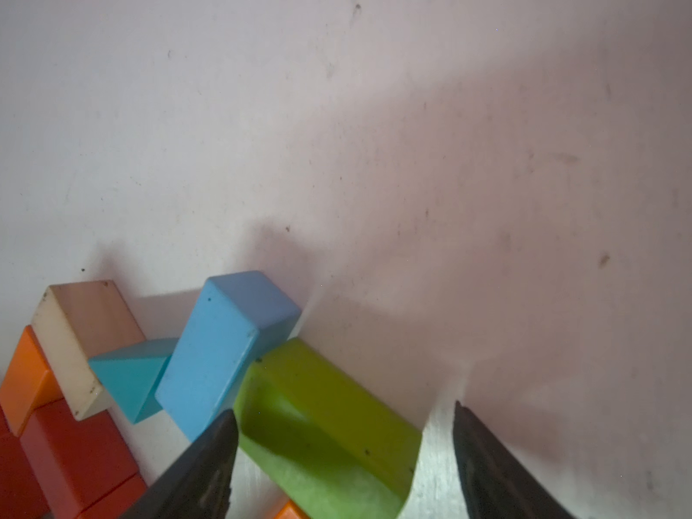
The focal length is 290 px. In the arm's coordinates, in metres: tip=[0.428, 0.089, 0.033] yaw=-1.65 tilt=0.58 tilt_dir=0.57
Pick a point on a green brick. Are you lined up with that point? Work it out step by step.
Green brick: pixel (329, 432)
Going straight down, the gripper lands at: (351, 425)
Offset right in the picture ≈ -0.005 m
Offset up in the picture ≈ 0.001 m
Picture right, in the arm's axes = (cos(yaw), sin(yaw)) = (cos(-1.65), sin(-1.65)) = (-0.079, -0.997)
Picture up, in the arm's axes = (-sin(yaw), cos(yaw)) = (0.997, -0.079)
Move = offset right × picture right + offset up × picture up = -0.005 × (-0.079, -0.997) + 0.001 × (0.997, -0.079) = (0.001, 0.005) m
Target = tip + move = (0.428, 0.089) + (0.001, 0.005) = (0.429, 0.094) m
Distance to move = √(0.001² + 0.005²) = 0.005 m
Lined up (within 0.02 m)? 0.005 < 0.02, so yes
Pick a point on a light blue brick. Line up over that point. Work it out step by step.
Light blue brick: pixel (221, 354)
Going straight down, the gripper lands at: (351, 425)
Offset right in the picture ≈ -0.048 m
Offset up in the picture ≈ 0.018 m
Picture right, in the arm's axes = (cos(yaw), sin(yaw)) = (cos(-1.65), sin(-1.65)) = (-0.079, -0.997)
Picture up, in the arm's axes = (-sin(yaw), cos(yaw)) = (0.997, -0.079)
Move = offset right × picture right + offset up × picture up = -0.048 × (-0.079, -0.997) + 0.018 × (0.997, -0.079) = (0.022, 0.046) m
Target = tip + move = (0.428, 0.089) + (0.022, 0.046) = (0.450, 0.135) m
Distance to move = √(0.022² + 0.046²) = 0.051 m
Lined up to begin with (within 0.02 m)? 0.051 ≥ 0.02, so no
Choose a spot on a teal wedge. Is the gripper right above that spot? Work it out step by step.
Teal wedge: pixel (132, 377)
Going straight down, the gripper lands at: (351, 425)
Offset right in the picture ≈ -0.097 m
Offset up in the picture ≈ 0.002 m
Picture right, in the arm's axes = (cos(yaw), sin(yaw)) = (cos(-1.65), sin(-1.65)) = (-0.079, -0.997)
Picture up, in the arm's axes = (-sin(yaw), cos(yaw)) = (0.997, -0.079)
Move = offset right × picture right + offset up × picture up = -0.097 × (-0.079, -0.997) + 0.002 × (0.997, -0.079) = (0.010, 0.097) m
Target = tip + move = (0.428, 0.089) + (0.010, 0.097) = (0.438, 0.186) m
Distance to move = √(0.010² + 0.097²) = 0.098 m
Lined up (within 0.02 m)? 0.098 ≥ 0.02, so no
